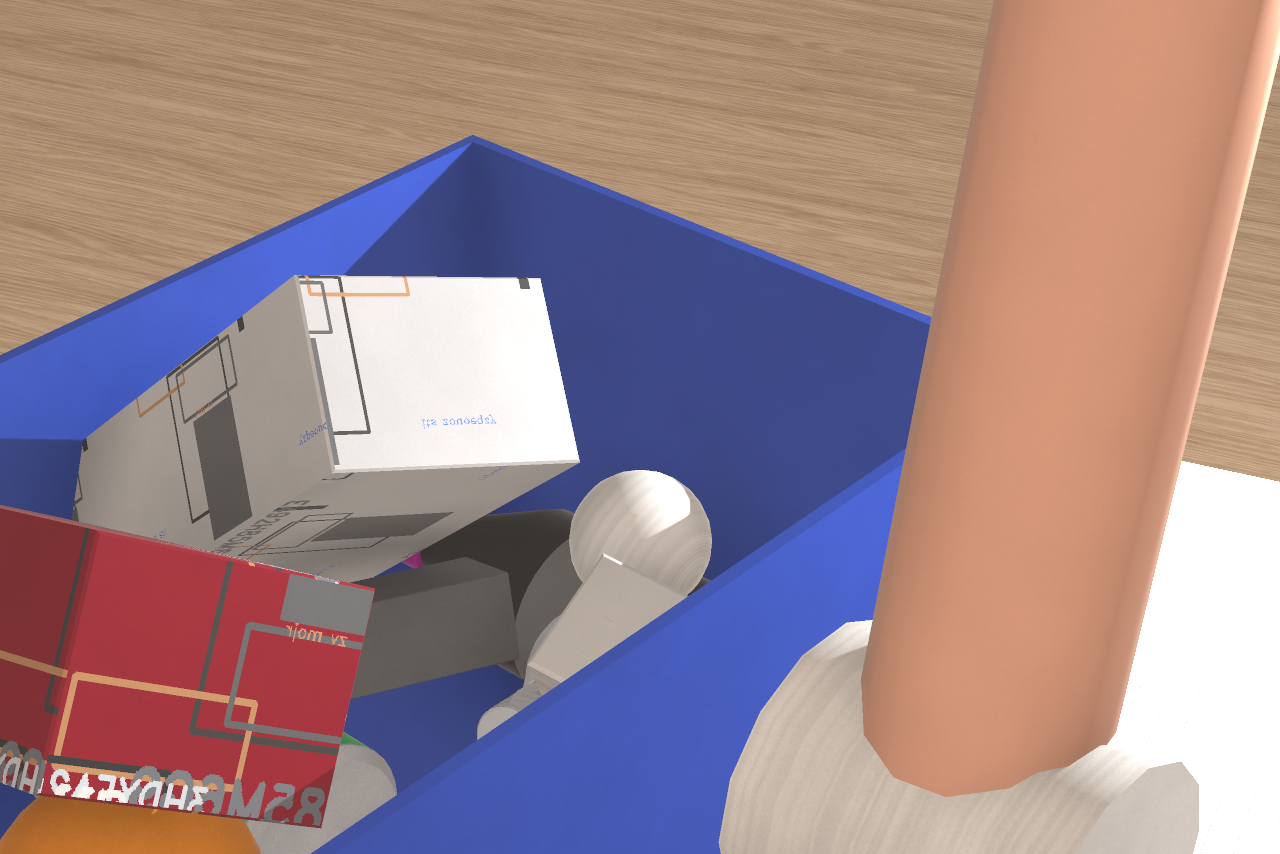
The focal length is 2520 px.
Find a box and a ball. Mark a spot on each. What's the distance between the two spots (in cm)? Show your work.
Box: pixel (340, 425), depth ≈ 72.8 cm
Ball: pixel (643, 528), depth ≈ 79.8 cm
Offset across the image ≈ 9.3 cm
Depth offset = 79.8 - 72.8 = 7.0 cm
Straight-line distance = √(offset across the image² + depth offset²) = √(9.3² + 7.0²) = 11.6 cm
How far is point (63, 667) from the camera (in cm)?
62.1
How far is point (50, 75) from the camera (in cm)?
294.9
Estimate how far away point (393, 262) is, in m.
0.941
